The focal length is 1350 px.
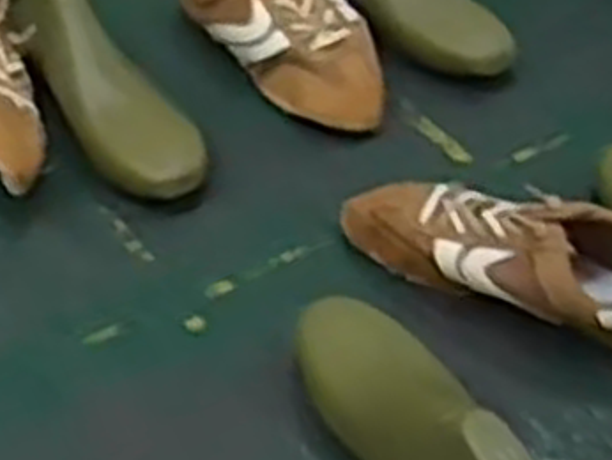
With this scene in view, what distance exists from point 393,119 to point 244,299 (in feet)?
0.80

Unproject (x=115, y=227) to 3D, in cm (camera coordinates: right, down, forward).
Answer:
(-14.5, -0.2, 103.1)

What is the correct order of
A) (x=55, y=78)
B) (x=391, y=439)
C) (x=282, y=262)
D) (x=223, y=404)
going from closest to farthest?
1. (x=391, y=439)
2. (x=223, y=404)
3. (x=282, y=262)
4. (x=55, y=78)

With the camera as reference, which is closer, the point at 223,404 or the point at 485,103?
the point at 223,404

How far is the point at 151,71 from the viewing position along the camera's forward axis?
1.19m

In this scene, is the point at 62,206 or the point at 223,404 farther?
the point at 62,206

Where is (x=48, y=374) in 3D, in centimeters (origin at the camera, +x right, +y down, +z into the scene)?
(-17.7, 9.9, 92.9)

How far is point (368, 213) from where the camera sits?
3.228ft

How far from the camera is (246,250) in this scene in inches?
39.58

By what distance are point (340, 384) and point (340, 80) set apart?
1.133 feet

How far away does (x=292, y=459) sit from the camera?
0.86 metres

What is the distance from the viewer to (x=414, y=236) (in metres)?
0.96

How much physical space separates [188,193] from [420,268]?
0.19 meters

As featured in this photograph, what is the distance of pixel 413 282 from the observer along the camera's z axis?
98.0 cm

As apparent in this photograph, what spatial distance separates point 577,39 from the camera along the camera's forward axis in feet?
4.38

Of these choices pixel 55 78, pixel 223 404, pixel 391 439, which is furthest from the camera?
pixel 55 78

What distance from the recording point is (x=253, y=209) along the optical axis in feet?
3.41

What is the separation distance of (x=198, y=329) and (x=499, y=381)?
214mm

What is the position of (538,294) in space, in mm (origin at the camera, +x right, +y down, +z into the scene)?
(155, 43, 898)

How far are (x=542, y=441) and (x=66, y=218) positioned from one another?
409 mm

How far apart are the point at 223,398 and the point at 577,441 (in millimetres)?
235

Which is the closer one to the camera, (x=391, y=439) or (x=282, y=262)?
(x=391, y=439)

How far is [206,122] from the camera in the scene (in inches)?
44.50
